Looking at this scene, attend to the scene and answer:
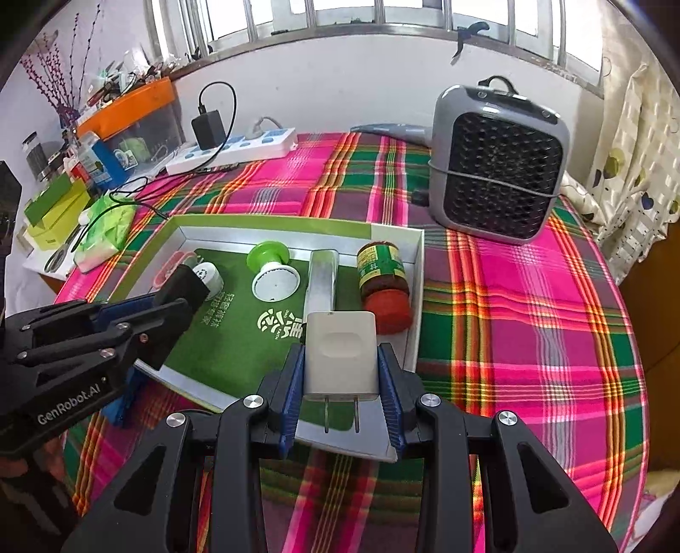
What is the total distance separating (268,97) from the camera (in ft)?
1.538

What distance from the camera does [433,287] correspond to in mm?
186

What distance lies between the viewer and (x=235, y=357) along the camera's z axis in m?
0.163

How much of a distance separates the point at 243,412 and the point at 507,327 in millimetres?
174

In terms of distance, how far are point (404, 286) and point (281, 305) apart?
8.7 centimetres

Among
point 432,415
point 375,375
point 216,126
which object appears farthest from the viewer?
point 216,126

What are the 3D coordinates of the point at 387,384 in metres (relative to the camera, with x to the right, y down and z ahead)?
(0.018, 0.036, 0.089)

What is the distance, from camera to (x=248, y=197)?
0.917 ft

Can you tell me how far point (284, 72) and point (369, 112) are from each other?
0.694ft

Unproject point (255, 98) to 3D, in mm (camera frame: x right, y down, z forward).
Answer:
(-192, -436, 473)

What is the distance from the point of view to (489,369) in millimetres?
141

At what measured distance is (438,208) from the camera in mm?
206

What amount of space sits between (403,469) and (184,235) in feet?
0.933

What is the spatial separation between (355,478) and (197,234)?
0.821ft

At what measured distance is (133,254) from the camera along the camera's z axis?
10.01 inches

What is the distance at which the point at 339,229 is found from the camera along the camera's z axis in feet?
0.626

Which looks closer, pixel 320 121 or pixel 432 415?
pixel 432 415

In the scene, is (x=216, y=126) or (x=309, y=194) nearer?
(x=309, y=194)

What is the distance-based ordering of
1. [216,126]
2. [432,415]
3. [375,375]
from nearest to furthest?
[432,415], [375,375], [216,126]

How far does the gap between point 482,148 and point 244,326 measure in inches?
8.49

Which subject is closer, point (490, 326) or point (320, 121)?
point (490, 326)

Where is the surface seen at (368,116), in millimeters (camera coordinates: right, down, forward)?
(66, -368, 479)

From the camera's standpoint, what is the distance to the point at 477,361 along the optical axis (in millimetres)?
146
